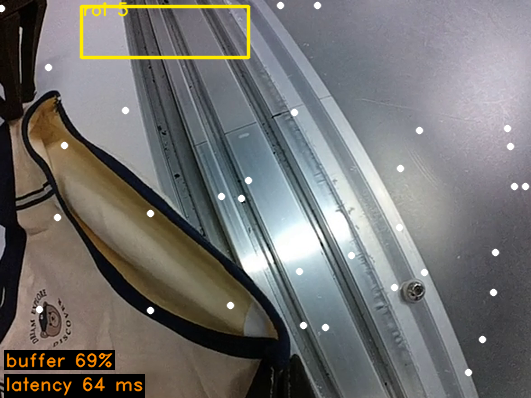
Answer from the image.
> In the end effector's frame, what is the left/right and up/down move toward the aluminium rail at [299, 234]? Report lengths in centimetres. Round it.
Right 1 centimetre, up 1 centimetre
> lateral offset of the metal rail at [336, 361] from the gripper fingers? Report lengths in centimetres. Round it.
Right 3 centimetres
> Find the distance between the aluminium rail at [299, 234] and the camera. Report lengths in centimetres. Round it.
Approximately 16 centimetres
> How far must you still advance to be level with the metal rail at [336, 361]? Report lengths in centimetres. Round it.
Approximately 3 centimetres
